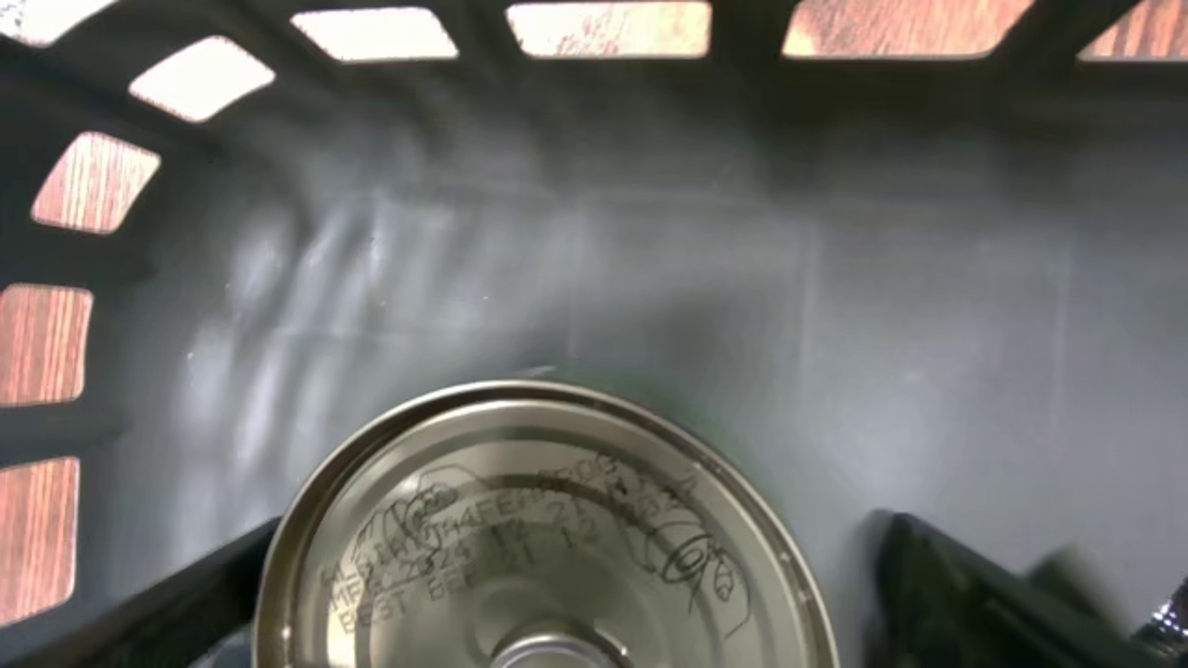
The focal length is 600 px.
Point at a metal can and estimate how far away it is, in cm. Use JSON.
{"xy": [522, 531], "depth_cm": 7.7}
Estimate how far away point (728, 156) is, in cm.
10.1
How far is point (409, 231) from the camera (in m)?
0.111
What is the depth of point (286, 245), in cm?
11.3
